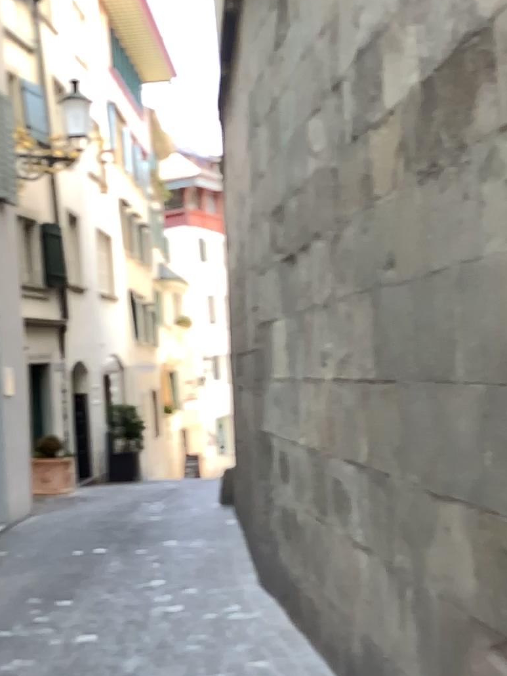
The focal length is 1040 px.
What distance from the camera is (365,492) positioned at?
4.20 meters

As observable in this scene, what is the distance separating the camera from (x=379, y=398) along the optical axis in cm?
395

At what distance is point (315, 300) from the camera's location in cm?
492

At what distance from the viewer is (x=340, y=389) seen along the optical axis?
14.8ft

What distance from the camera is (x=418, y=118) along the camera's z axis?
340cm

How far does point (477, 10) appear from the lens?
285cm

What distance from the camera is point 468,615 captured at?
310 cm

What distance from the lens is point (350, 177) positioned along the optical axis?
13.9 ft

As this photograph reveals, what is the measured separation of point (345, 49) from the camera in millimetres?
4252
